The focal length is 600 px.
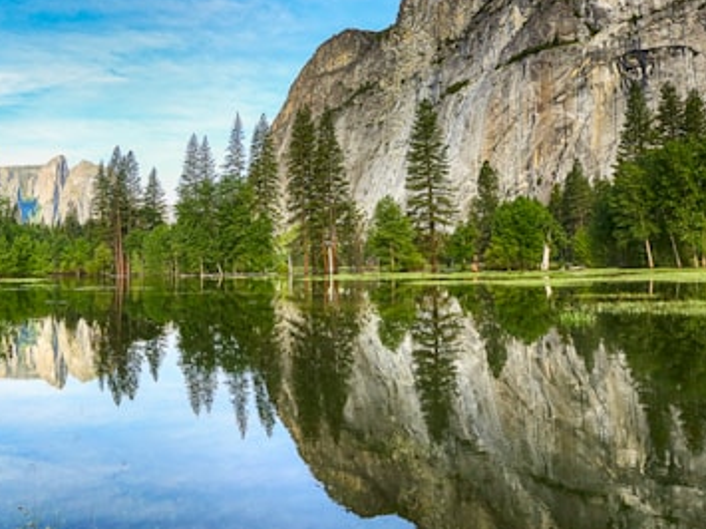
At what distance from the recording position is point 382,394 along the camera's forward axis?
452 inches

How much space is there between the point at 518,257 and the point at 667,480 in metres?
73.1

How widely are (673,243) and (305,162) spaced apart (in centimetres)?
3725

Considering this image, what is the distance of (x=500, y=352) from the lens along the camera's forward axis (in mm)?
15798

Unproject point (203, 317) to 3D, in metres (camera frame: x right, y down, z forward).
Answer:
(-6.98, 2.43, 26.89)

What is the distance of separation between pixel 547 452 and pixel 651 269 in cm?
6135

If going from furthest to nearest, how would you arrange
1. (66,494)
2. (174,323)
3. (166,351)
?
(174,323) → (166,351) → (66,494)

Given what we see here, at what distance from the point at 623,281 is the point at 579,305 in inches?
924

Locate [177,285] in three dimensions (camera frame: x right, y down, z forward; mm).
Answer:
(-18426, 2206, 60106)

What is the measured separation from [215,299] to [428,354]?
84.1 feet

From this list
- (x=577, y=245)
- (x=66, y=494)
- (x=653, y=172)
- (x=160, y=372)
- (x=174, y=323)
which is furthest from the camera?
(x=577, y=245)

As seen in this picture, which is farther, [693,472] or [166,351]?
[166,351]

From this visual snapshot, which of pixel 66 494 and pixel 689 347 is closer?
pixel 66 494

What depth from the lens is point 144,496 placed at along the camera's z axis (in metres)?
6.62

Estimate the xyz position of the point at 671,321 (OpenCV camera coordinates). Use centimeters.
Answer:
(980, 170, 2146)

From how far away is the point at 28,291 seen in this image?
5219 cm

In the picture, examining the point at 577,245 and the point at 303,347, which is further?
the point at 577,245

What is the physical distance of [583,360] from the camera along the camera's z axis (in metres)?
14.3

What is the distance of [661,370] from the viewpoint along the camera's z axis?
43.2 feet

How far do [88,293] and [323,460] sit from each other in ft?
151

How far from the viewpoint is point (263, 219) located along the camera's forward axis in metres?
75.5

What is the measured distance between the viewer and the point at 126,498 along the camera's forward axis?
6.51m

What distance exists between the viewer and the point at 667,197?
61169 millimetres
